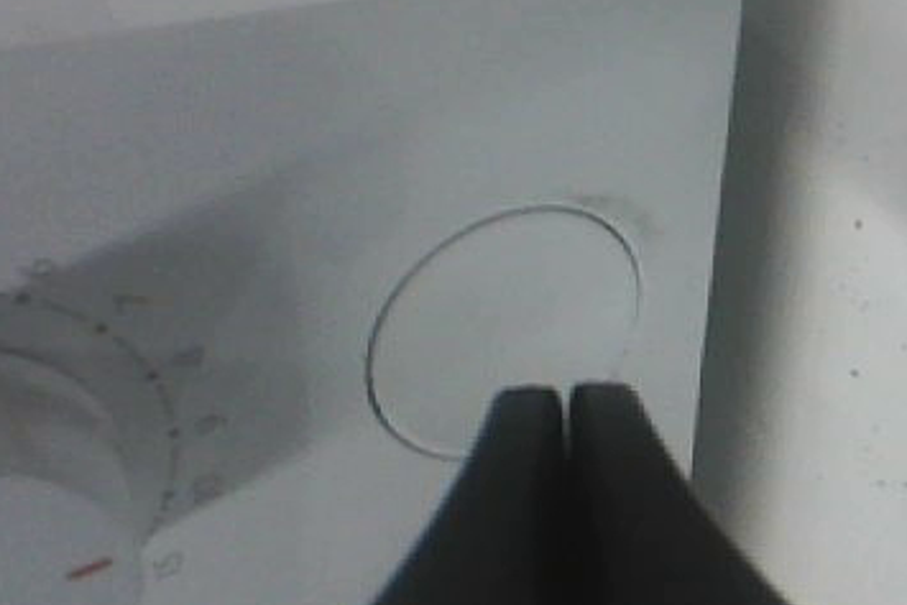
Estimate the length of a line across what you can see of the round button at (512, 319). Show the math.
Real size ~ 3.5 cm
Edge pixels: (366, 383), (640, 263)
Size in the image = sqrt((640 - 366)**2 + (383 - 263)**2) = 299 px
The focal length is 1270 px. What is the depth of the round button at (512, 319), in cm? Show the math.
Distance = focal length * real size / size in the image = 1270 * 3.5 / 299 = 14.9 cm
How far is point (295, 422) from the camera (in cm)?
13.9
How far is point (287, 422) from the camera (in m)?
0.14
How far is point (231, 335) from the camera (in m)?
0.13
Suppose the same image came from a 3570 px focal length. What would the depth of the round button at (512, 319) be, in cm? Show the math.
Distance = focal length * real size / size in the image = 3570 * 3.5 / 299 = 41.8 cm
